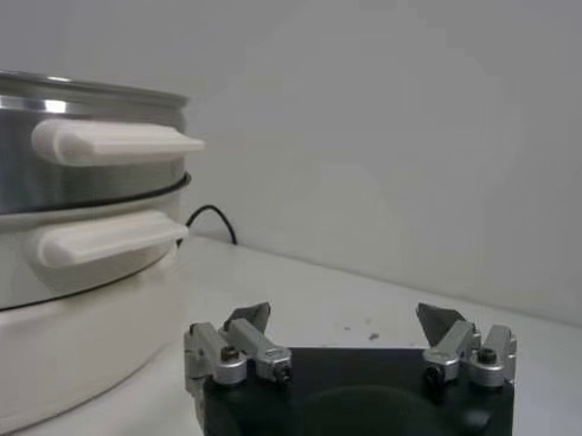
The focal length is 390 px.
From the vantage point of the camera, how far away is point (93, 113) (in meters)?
0.239

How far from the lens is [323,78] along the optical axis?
0.529 m

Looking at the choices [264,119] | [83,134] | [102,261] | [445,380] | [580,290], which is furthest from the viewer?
[264,119]

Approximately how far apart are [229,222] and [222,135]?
0.456ft

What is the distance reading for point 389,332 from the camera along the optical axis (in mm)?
411

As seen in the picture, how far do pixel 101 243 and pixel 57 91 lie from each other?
0.085 meters

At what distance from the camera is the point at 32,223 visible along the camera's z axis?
0.732ft

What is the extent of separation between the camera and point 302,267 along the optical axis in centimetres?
57.2

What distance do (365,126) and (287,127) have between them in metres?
0.119

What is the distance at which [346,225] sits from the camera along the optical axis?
552 millimetres

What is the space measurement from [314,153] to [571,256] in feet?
1.147

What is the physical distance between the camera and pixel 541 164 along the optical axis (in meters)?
0.420

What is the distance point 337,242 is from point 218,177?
22.5 cm

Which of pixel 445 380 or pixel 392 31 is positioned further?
pixel 392 31

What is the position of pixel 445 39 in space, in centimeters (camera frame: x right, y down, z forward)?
(18.3, -21.2, 44.5)

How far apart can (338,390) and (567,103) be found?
0.431 meters

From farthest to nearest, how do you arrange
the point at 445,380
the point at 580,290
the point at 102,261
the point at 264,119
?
the point at 264,119 → the point at 580,290 → the point at 102,261 → the point at 445,380

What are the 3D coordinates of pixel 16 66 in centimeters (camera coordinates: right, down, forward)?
(-54.9, -30.3, 82.9)

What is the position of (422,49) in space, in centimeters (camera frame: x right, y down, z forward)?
(16.1, -20.6, 45.9)

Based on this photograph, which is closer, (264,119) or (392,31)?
(392,31)

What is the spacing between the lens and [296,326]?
1.364ft

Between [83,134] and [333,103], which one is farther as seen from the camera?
[333,103]

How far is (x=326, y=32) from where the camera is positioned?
51.5cm
